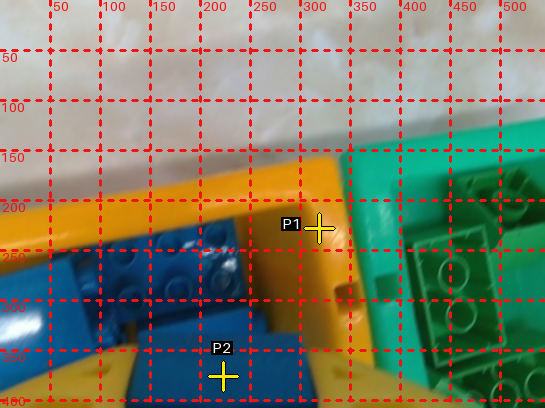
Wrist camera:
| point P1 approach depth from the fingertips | 2.8 centimeters |
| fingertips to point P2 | 2.0 centimeters |
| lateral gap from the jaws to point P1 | right 2.3 centimeters |
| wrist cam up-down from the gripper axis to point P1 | up 1.9 centimeters |
